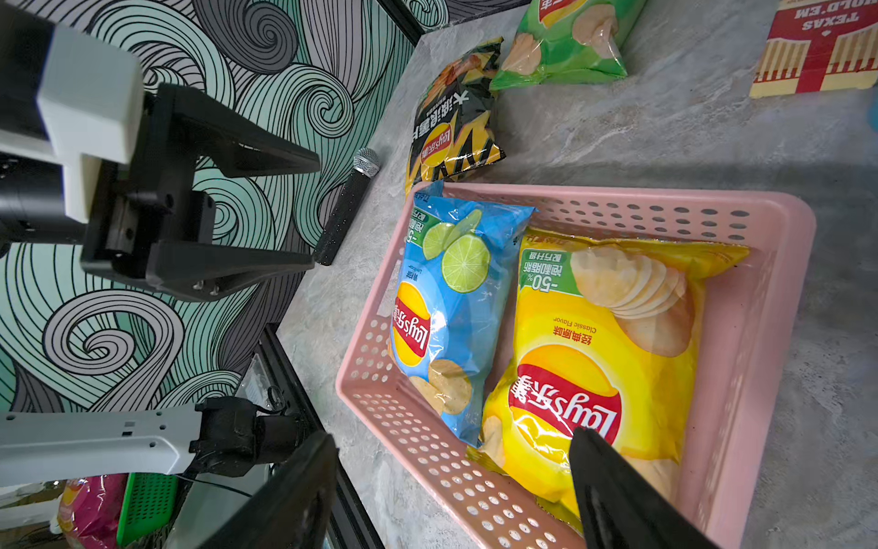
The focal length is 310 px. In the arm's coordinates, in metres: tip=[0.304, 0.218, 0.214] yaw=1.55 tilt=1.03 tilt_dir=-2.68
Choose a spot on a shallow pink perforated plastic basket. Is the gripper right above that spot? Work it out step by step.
Shallow pink perforated plastic basket: at (507, 515)
Where the gripper would land: (607, 427)
Gap right in the picture: about -0.076 m
Gap up in the picture: about -0.061 m
Picture right, in the arm's axes = (cos(yaw), sin(yaw)) = (cos(1.55), sin(1.55)) = (0.021, 1.000)
Picture up, in the arm's axes = (-sin(yaw), cos(yaw)) = (-1.000, 0.021)
Move = gap right * picture right + gap up * picture up = -0.076 * (0.021, 1.000) + (-0.061) * (-1.000, 0.021) = (0.059, -0.077) m
New position = tip + move = (0.304, 0.218) + (0.059, -0.077) = (0.363, 0.141) m
Length of the move = sqrt(0.059^2 + (-0.077)^2) = 0.097 m
Lined up (within 0.02 m)? 0.097 >= 0.02, so no
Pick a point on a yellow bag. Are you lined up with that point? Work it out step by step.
Yellow bag: at (611, 298)
Where the gripper would land: (607, 427)
Gap right in the picture: about 0.030 m
Gap up in the picture: about 0.081 m
Picture right, in the arm's axes = (cos(yaw), sin(yaw)) = (cos(1.55), sin(1.55)) = (0.021, 1.000)
Picture up, in the arm's axes = (-sin(yaw), cos(yaw)) = (-1.000, 0.021)
Move = gap right * picture right + gap up * picture up = 0.030 * (0.021, 1.000) + 0.081 * (-1.000, 0.021) = (-0.080, 0.032) m
New position = tip + move = (0.304, 0.218) + (-0.080, 0.032) = (0.224, 0.250) m
Length of the move = sqrt((-0.080)^2 + 0.032^2) = 0.086 m
Lined up (within 0.02 m)? 0.086 >= 0.02, so no
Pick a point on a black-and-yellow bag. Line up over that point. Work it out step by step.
Black-and-yellow bag: at (452, 140)
Where the gripper would land: (607, 427)
Gap right in the picture: about -0.114 m
Gap up in the picture: about 0.307 m
Picture right, in the arm's axes = (cos(yaw), sin(yaw)) = (cos(1.55), sin(1.55)) = (0.021, 1.000)
Picture up, in the arm's axes = (-sin(yaw), cos(yaw)) = (-1.000, 0.021)
Move = gap right * picture right + gap up * picture up = -0.114 * (0.021, 1.000) + 0.307 * (-1.000, 0.021) = (-0.309, -0.108) m
New position = tip + move = (0.304, 0.218) + (-0.309, -0.108) = (-0.005, 0.110) m
Length of the move = sqrt((-0.309)^2 + (-0.108)^2) = 0.327 m
Lined up already (within 0.02 m)? 0.327 >= 0.02, so no
